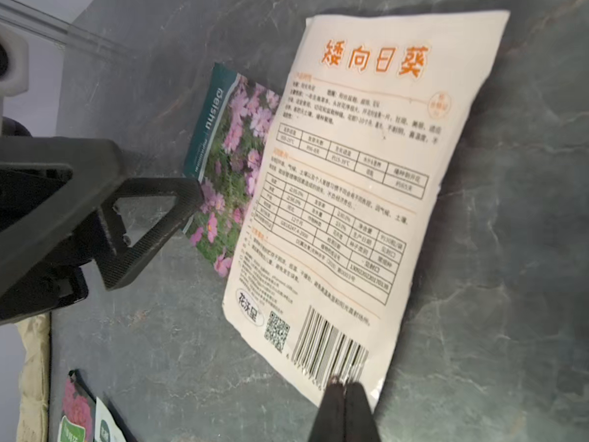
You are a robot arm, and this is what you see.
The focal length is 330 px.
To line up on the packet @ (x=385, y=79), the camera view shows the gripper should go up.
The distance from the camera to the packet @ (x=385, y=79) comes out to 14 centimetres.
Seen from the wrist camera, the packet @ (x=385, y=79) is offset from the fingertips by 2 centimetres to the right.
